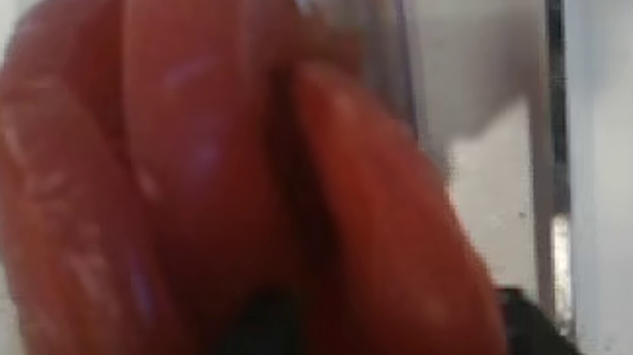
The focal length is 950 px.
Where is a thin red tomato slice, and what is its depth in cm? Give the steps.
Pixel: (426, 342)
Endpoints: (354, 325), (494, 298)
Apparent size = √((494 - 354)² + (325 - 298)²) = 143 px
Actual size ≈ 1.5 cm
Distance from the camera = focal length × actual size / apparent size = 950 × 1.5 / 143 = 10.0 cm
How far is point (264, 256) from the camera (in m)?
0.111
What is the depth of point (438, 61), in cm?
16.1
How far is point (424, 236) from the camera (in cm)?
9.8
